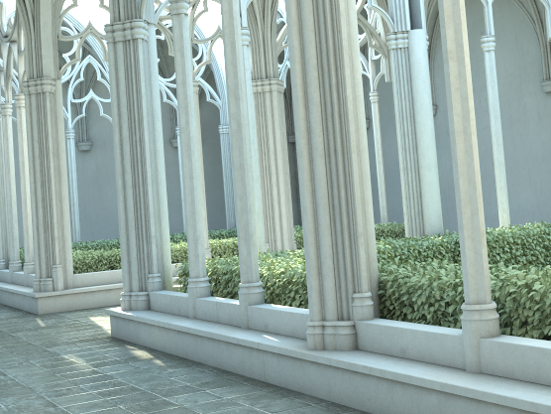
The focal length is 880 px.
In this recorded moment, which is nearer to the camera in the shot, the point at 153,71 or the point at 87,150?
the point at 153,71

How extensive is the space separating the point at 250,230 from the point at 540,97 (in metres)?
15.2

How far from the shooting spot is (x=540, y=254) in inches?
527

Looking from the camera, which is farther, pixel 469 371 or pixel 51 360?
pixel 51 360

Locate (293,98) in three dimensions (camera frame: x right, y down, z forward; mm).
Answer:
(153, -903, 7306)

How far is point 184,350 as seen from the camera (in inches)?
374

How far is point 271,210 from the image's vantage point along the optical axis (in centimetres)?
1755

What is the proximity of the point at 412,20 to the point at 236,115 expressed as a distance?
233 inches

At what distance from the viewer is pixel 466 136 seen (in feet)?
19.5

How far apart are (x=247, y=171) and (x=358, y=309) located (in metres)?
2.27

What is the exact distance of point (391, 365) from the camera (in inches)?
251

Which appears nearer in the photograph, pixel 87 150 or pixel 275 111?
pixel 275 111

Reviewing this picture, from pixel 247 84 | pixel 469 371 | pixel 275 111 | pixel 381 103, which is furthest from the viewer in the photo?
pixel 381 103

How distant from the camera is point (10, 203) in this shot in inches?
709

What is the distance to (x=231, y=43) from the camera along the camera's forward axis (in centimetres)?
883

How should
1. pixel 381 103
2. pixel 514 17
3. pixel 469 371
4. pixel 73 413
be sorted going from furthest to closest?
1. pixel 381 103
2. pixel 514 17
3. pixel 73 413
4. pixel 469 371

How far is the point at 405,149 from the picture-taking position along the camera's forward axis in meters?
13.5

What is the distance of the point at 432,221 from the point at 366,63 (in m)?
8.70

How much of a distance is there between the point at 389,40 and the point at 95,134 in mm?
17241

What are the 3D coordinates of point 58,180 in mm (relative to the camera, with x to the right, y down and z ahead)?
(-3825, -473, 15432)

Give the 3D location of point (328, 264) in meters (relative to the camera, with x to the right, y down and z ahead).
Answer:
(0.43, 0.47, 7.24)

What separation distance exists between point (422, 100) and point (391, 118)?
553 inches

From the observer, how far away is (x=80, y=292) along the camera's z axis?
15.3 metres
